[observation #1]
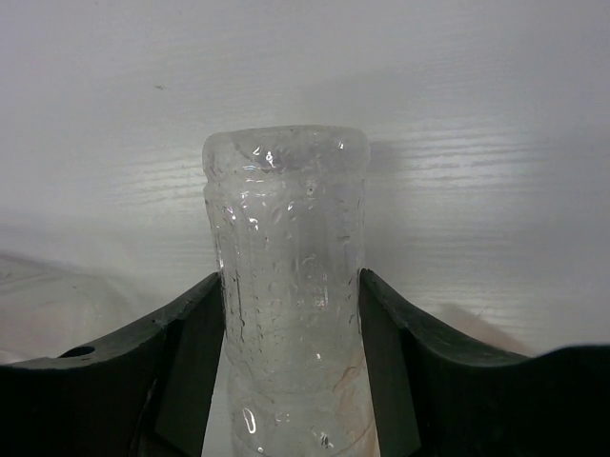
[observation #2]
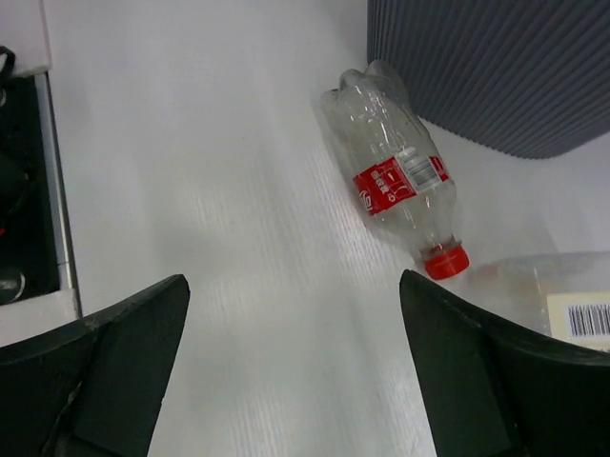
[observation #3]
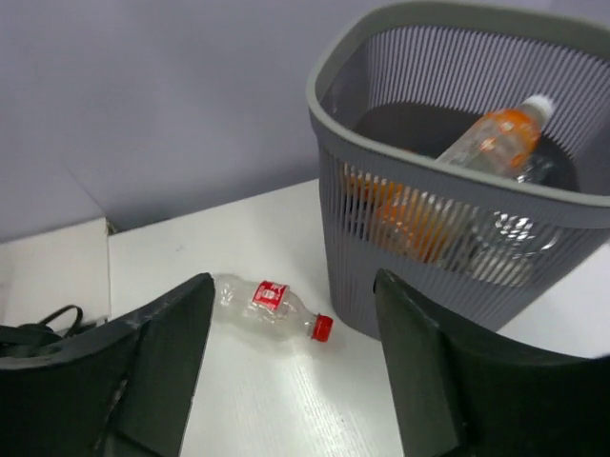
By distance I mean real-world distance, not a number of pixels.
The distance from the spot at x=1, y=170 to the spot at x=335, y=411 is 51cm.
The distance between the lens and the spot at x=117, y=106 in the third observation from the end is 22cm.
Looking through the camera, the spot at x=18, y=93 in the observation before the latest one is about 34cm away.
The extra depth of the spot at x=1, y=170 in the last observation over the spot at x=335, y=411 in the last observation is 8cm.
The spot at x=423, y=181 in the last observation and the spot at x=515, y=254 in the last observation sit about 9cm from each other.
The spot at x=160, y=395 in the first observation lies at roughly 8cm from the camera.
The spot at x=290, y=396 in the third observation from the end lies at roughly 16cm from the camera.
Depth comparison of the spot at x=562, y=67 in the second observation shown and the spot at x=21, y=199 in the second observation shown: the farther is the spot at x=21, y=199 in the second observation shown.
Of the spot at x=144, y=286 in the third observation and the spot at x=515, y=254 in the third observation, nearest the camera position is the spot at x=515, y=254 in the third observation.
